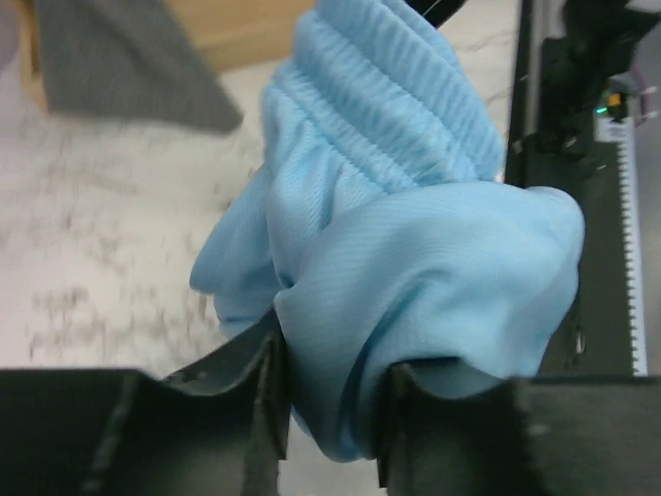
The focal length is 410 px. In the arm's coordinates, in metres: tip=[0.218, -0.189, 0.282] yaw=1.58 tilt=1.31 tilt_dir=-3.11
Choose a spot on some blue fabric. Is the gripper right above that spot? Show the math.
Blue fabric: pixel (375, 227)
Where the gripper would land: (332, 300)
Gap right in the image ≈ 0.016 m
Gap up in the image ≈ 0.006 m
Image right, in the arm's axes = (cos(yaw), sin(yaw)) = (cos(1.58), sin(1.58)) = (-0.009, 1.000)
Image up, in the arm's axes = (-sin(yaw), cos(yaw)) = (-1.000, -0.009)
Move = gap right × image right + gap up × image up = 0.016 × (-0.009, 1.000) + 0.006 × (-1.000, -0.009) = (-0.006, 0.016) m
Target = tip + move = (0.218, -0.189) + (-0.006, 0.016) = (0.212, -0.173) m
Length of the move = √((-0.006)² + 0.016²) = 0.017 m
Lined up (within 0.02 m)? 0.017 < 0.02, so yes
